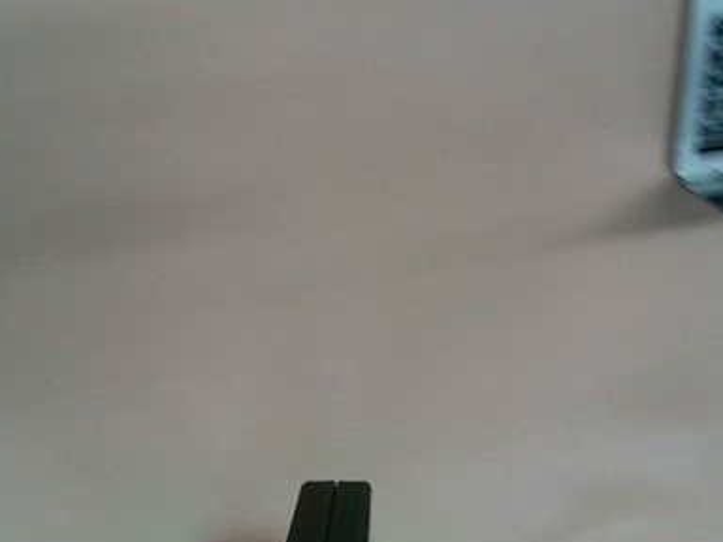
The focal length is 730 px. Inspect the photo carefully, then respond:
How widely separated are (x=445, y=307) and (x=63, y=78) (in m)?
0.315

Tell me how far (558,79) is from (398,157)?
122 mm

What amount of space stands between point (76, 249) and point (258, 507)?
0.930ft

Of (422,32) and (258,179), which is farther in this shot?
(258,179)

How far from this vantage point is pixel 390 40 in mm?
467

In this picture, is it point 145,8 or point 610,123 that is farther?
point 610,123

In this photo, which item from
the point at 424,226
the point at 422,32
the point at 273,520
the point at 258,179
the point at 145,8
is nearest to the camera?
the point at 145,8

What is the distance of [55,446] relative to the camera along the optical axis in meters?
0.586

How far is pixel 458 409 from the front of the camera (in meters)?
0.625

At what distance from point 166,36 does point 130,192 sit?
108mm

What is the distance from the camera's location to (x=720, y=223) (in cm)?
57.0

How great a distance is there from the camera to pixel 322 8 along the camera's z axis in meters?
0.451

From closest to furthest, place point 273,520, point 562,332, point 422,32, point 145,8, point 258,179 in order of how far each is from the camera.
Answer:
1. point 145,8
2. point 422,32
3. point 258,179
4. point 562,332
5. point 273,520

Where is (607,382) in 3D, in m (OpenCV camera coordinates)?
(0.215, 0.098, 0.635)

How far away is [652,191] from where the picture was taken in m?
0.548

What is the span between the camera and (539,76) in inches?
19.35

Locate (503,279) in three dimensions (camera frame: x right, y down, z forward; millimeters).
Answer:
(111, 6, 568)

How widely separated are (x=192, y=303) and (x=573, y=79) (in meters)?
0.315

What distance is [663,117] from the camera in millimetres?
519

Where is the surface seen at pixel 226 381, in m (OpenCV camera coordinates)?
(-0.105, 0.086, 0.578)

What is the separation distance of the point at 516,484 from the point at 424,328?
0.205 metres

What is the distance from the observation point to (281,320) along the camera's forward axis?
55.8 cm

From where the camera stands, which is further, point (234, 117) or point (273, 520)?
point (273, 520)
